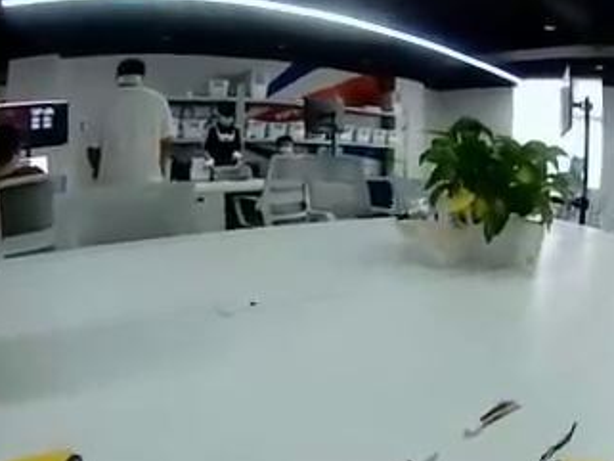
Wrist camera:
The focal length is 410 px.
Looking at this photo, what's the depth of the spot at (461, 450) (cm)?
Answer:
27.0 centimeters
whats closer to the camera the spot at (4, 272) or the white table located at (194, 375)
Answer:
the white table located at (194, 375)
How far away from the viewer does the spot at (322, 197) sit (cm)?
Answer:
294.7 centimeters
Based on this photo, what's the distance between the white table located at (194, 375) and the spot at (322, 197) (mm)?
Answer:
2596 millimeters
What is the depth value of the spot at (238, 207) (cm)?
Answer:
323.8 centimeters
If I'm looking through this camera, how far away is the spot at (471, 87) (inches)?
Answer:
248.5 inches
